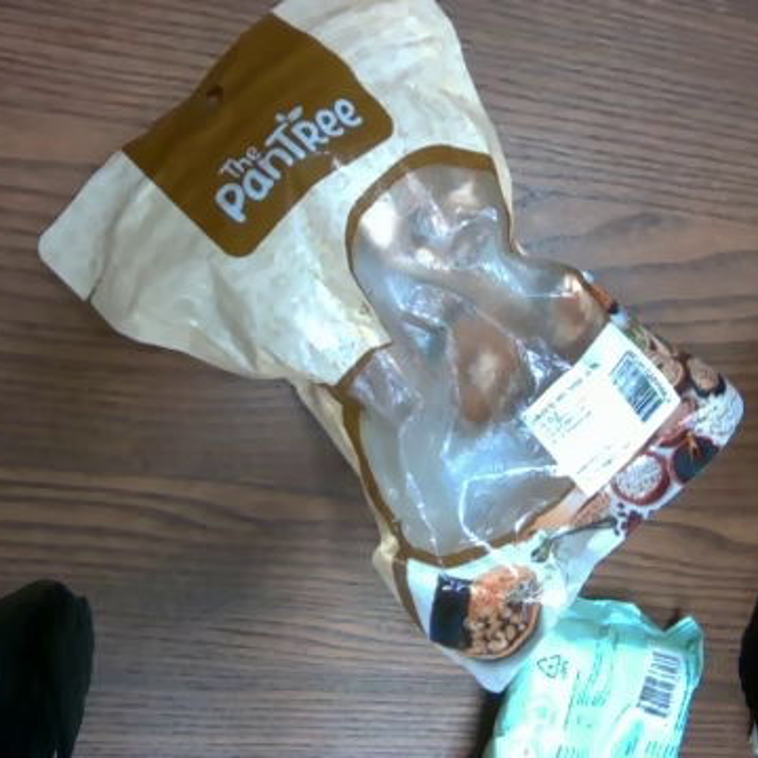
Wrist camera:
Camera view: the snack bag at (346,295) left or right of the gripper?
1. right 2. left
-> 2. left
